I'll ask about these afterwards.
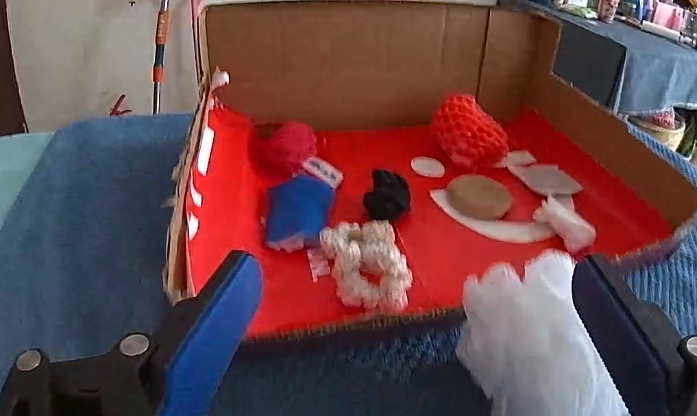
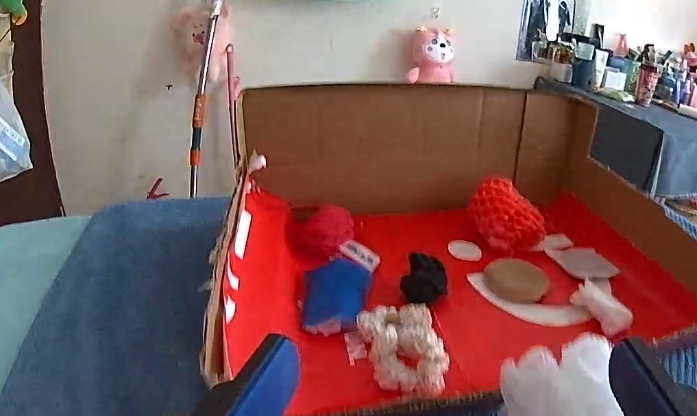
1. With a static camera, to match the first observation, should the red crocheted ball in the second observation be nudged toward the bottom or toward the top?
Toward the top
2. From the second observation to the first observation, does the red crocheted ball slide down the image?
No
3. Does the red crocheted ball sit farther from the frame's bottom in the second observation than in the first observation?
No
